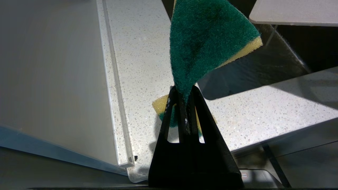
(1) Say the depth of the point at (311, 94). [cm] A rough figure will do. Answer in JSON.
Solution: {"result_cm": 34}
(2) Is the distance from the camera to the point at (150, 52) smaller than the distance from the camera to the point at (267, 131)? Answer in JSON.
Solution: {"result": false}
(3) Tell me the distance from the camera to the point at (301, 90). [cm] A rough figure will do. Answer in JSON.
Solution: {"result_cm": 34}
(4) distance from the point at (330, 70) to the point at (150, 52), in cm? A rough figure will do. Answer in JSON.
Solution: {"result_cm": 39}
(5) Distance, the point at (261, 89) to the point at (301, 90), in cm? A rough figure will do. Answer in JSON.
Solution: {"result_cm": 8}
(6) Depth estimate for the point at (261, 89), please. [cm] A rough figure will do. Answer in JSON.
Solution: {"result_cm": 35}
